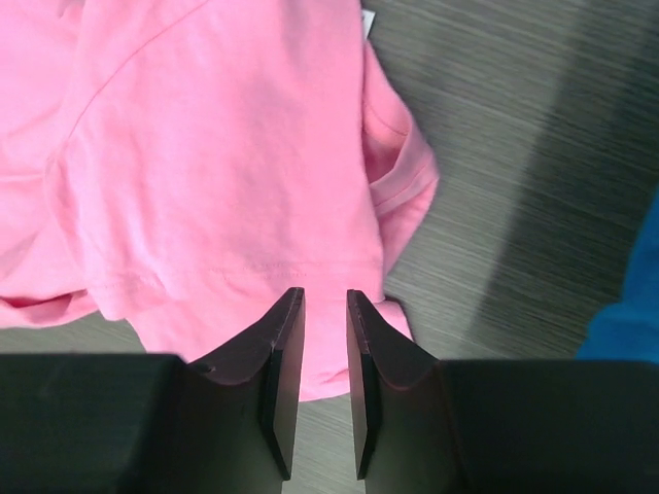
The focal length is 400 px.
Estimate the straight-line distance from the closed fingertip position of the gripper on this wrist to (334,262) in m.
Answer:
0.080

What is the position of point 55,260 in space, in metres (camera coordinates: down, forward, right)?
(0.009, 0.252, -0.174)

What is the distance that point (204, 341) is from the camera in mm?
275

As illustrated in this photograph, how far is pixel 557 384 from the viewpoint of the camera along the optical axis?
3.3cm

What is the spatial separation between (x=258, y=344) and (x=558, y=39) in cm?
20.9

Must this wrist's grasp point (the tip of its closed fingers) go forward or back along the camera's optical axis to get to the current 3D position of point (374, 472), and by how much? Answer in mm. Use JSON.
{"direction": "back", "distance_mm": 71}

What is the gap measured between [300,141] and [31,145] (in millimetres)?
183

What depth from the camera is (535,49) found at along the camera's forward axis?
0.200m

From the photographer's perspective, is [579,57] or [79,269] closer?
[579,57]

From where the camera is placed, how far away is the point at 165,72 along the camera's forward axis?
214mm

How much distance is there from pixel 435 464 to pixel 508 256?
0.212 m

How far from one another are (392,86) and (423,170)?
4.9 cm

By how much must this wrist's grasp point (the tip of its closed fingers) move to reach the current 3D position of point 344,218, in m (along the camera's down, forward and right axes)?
(-0.033, 0.068, 0.010)

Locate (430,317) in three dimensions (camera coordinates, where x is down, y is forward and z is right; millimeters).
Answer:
(44, 248, 61)

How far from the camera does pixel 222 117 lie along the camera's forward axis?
218 mm

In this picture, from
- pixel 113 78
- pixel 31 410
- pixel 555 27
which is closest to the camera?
pixel 31 410

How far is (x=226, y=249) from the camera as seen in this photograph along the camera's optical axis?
0.230 meters

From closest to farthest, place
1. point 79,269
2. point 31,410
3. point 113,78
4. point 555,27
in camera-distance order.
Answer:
point 31,410 → point 555,27 → point 113,78 → point 79,269

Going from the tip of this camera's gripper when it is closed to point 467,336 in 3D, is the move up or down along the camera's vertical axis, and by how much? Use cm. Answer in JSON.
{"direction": "down", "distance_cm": 3.7}

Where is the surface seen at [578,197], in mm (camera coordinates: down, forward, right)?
(-27, 215, 133)

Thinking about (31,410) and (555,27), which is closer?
(31,410)

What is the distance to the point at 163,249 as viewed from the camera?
0.777 ft

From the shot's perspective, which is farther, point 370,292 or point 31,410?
point 370,292

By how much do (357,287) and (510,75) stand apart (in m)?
0.138

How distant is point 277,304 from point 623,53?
0.208 meters

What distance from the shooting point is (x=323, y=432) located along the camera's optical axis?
0.932 ft

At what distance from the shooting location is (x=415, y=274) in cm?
24.2
